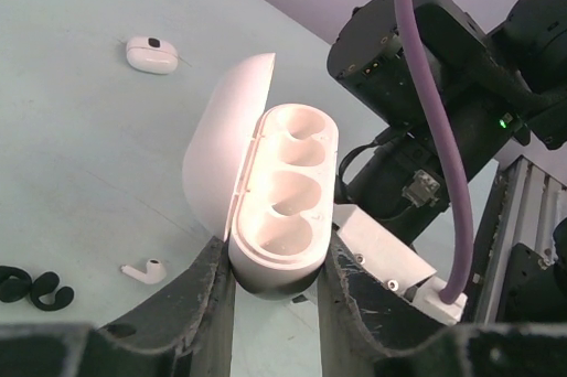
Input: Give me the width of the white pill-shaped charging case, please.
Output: Approx. 4.1 centimeters
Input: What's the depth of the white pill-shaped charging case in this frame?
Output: Approx. 13.0 centimeters
